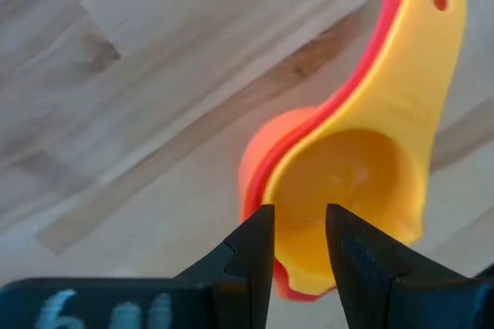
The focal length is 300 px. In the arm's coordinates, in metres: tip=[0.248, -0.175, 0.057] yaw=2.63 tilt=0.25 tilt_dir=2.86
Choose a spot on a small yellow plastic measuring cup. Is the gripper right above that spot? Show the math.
Small yellow plastic measuring cup: pixel (354, 165)
Going straight down, the gripper lands at: (284, 192)
Error right in the image: about 0.032 m
Error up in the image: about 0.011 m
Image right, in the arm's axes = (cos(yaw), sin(yaw)) = (cos(2.63), sin(2.63)) = (-0.872, 0.490)
Image up, in the arm's axes = (-sin(yaw), cos(yaw)) = (-0.490, -0.872)
Move = error right * image right + error up * image up = 0.032 * (-0.872, 0.490) + 0.011 * (-0.490, -0.872) = (-0.033, 0.006) m
New position = tip + move = (0.248, -0.175) + (-0.033, 0.006) = (0.215, -0.169) m
Length of the move = sqrt((-0.033)^2 + 0.006^2) = 0.034 m
Lined up (within 0.02 m)? 0.034 >= 0.02, so no
